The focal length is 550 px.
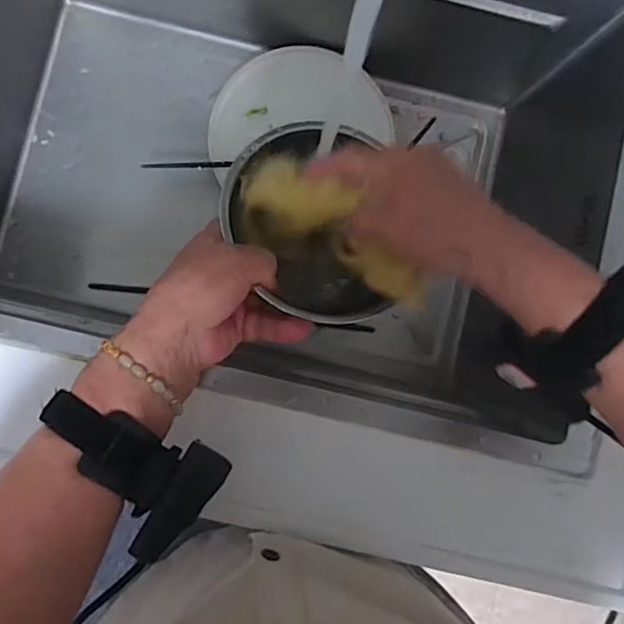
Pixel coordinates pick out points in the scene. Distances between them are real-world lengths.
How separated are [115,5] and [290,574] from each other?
63.6cm

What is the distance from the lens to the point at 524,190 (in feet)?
2.248

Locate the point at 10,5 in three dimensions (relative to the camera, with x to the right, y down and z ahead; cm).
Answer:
(-33.6, -34.1, 57.5)

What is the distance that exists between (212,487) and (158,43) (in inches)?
20.56

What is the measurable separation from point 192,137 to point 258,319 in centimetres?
35.9

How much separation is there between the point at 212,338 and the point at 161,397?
0.049 meters

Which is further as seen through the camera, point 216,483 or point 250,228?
point 250,228

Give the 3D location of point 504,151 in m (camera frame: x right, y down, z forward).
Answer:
(0.234, -0.203, 0.693)

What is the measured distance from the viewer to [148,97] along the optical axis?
0.632 m

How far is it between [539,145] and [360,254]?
379mm

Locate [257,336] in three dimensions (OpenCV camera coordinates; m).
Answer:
(-0.039, 0.015, 0.375)

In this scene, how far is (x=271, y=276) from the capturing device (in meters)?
0.362

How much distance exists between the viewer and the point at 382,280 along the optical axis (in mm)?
384

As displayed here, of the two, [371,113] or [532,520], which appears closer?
[532,520]

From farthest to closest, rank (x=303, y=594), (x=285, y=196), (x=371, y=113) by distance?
(x=371, y=113) > (x=285, y=196) > (x=303, y=594)

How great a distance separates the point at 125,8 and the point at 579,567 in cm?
71.8

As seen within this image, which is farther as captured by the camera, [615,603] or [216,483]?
[615,603]

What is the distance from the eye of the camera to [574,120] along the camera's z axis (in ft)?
1.967

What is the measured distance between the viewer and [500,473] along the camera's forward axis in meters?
0.420

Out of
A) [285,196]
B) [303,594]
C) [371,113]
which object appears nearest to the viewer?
[303,594]

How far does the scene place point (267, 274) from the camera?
1.176ft

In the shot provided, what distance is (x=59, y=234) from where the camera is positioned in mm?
617

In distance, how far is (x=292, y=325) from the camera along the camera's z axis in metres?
0.369
